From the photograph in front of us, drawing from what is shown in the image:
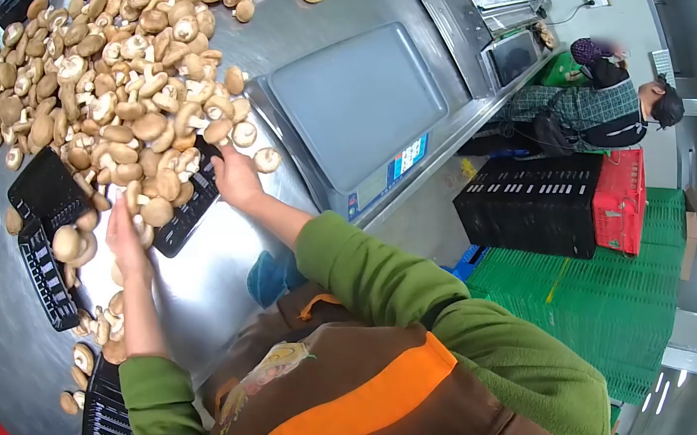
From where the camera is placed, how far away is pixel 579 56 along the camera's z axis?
2.708 feet

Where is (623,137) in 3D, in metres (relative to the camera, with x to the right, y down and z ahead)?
(1.137, -0.354, 0.836)

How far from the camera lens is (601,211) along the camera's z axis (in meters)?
1.160

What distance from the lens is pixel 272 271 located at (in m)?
0.553

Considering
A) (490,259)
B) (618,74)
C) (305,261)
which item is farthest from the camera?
(490,259)

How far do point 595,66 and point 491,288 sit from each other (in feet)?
4.403

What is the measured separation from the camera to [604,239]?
4.103ft

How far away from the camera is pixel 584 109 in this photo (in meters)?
0.886

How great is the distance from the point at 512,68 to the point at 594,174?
814mm

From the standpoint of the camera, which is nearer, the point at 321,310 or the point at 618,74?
the point at 321,310

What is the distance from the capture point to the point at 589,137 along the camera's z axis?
95.4 centimetres

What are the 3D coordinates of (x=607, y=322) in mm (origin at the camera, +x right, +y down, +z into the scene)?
(1296, 523, 1032)

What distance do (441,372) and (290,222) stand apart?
29.4 cm

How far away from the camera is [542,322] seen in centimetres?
135.1

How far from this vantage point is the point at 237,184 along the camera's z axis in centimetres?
43.6

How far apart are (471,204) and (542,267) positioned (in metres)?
0.601

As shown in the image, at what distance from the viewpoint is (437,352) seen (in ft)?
0.614

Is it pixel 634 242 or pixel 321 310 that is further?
pixel 634 242

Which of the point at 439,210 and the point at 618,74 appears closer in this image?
the point at 618,74

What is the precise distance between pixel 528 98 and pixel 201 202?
1.371 m

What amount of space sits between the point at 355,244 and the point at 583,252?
5.428 ft

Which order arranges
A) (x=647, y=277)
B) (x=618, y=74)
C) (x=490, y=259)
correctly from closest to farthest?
(x=618, y=74)
(x=647, y=277)
(x=490, y=259)

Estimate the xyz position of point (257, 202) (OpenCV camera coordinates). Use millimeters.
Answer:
(-133, -22, 427)
